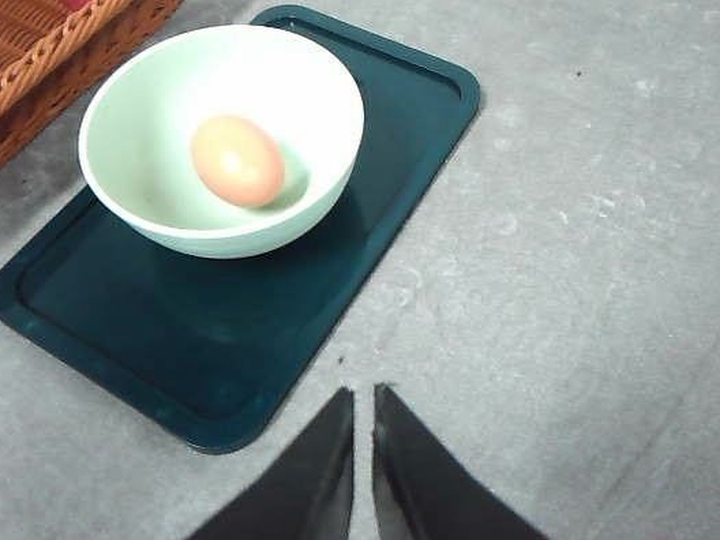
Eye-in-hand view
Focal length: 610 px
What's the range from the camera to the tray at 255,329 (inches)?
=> 11.9
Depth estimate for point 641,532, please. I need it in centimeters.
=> 25.9
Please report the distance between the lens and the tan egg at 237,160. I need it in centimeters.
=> 30.7
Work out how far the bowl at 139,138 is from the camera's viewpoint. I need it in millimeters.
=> 318
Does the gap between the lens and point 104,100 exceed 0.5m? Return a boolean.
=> False
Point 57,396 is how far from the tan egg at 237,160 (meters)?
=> 0.141
